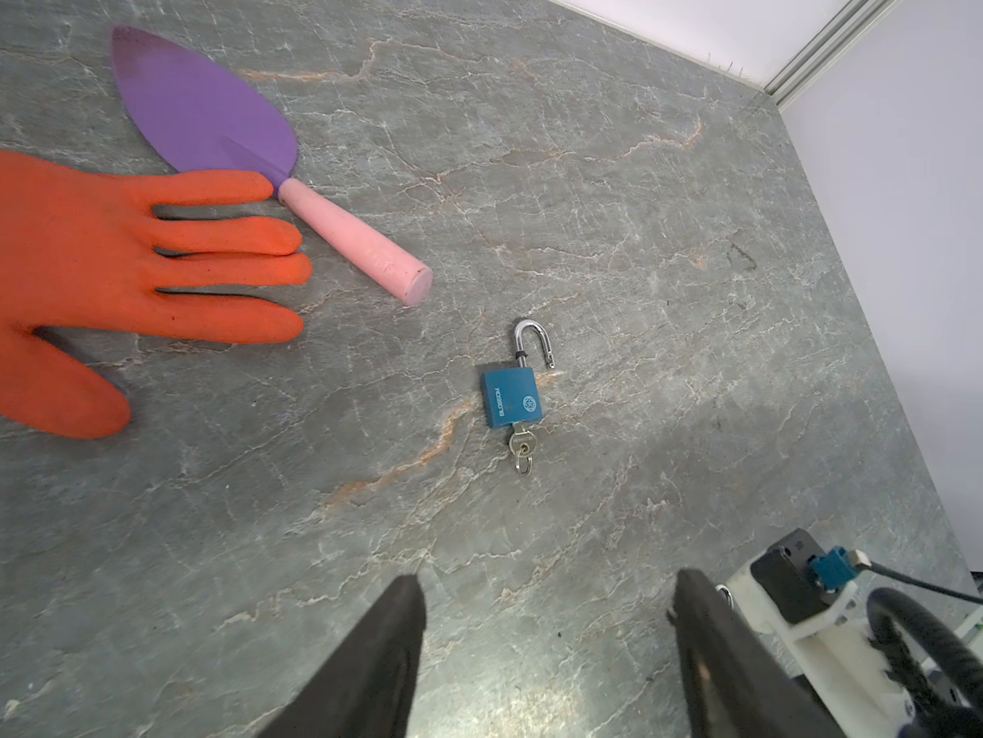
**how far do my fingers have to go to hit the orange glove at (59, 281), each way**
213 mm to the left, then 35 mm up, then 122 mm forward

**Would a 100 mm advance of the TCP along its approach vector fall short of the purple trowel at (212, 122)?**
yep

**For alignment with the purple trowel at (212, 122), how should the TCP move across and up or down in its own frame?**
193 mm to the left, then 97 mm up

